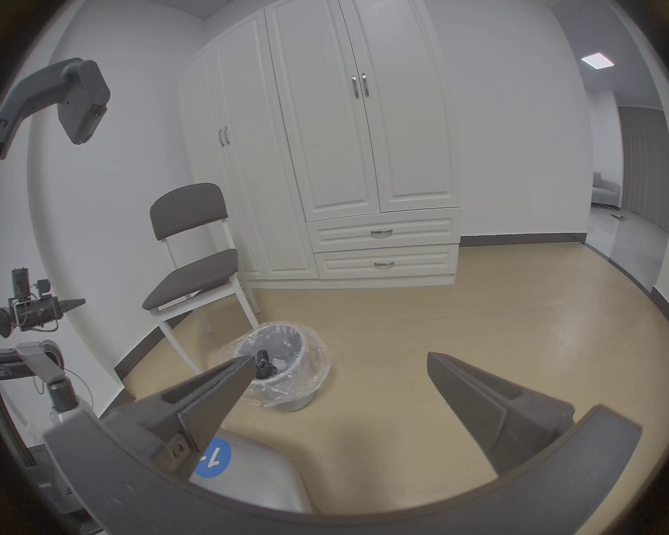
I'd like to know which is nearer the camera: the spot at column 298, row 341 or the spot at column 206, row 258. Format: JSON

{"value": "spot at column 298, row 341"}

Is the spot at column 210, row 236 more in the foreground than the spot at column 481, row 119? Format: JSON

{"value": false}

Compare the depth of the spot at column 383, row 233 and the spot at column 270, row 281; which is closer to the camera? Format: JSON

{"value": "spot at column 383, row 233"}

